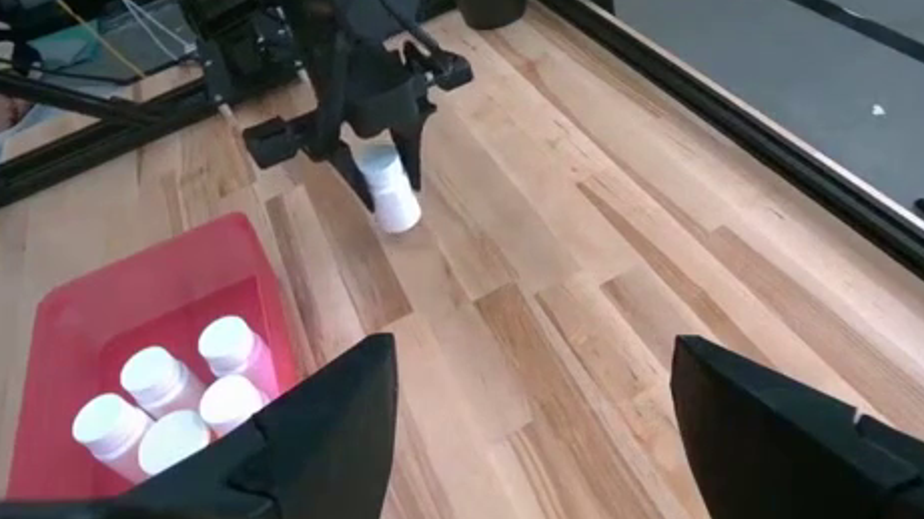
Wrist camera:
Prompt: How far does the arm still need to advance before the fingertips are even with the white pill bottle near (393, 195) in inches? A rough figure will do.
Response: 17

Prompt: How far laterally do the gripper fingers have to travel to be aligned with the white pill bottle near (393, 195) in inches? A rough figure will do.
Response: 3 left

